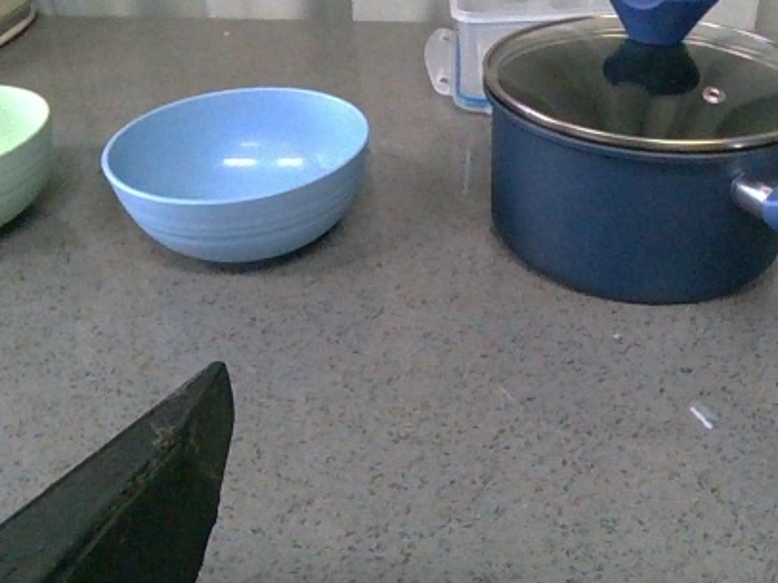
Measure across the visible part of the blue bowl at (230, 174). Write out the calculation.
Real size ~ 12.4 cm
Edge pixels: (106, 174), (362, 174)
Apparent size = 362 - 106 = 256 px
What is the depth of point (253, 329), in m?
0.35
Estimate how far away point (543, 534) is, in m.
0.26
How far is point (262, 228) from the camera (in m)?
0.36
